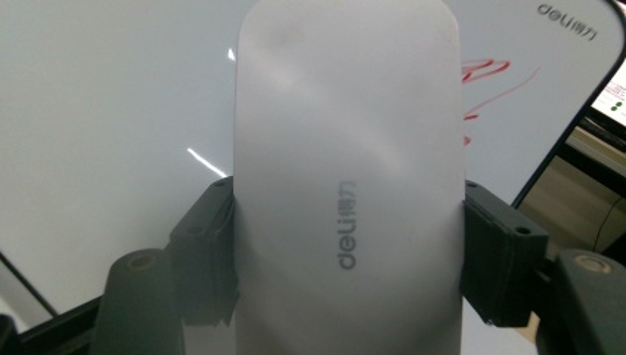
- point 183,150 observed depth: 178 millimeters.
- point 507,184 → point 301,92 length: 128 millimeters.
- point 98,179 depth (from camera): 176 millimeters.
